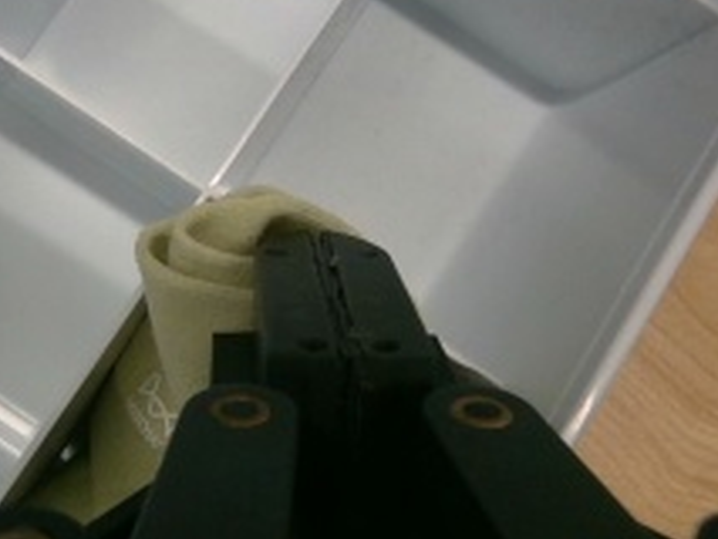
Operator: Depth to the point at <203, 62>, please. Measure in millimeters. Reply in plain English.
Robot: Around 173 mm.
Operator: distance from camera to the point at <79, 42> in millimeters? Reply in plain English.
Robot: Estimated at 168 mm.
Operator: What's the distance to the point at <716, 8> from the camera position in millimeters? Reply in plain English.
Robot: Around 141 mm.
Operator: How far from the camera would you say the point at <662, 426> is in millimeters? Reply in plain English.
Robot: Its depth is about 194 mm.
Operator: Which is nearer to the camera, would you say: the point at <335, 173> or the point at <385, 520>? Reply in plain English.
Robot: The point at <385, 520>.
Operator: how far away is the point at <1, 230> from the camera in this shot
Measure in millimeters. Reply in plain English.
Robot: Close to 161 mm.
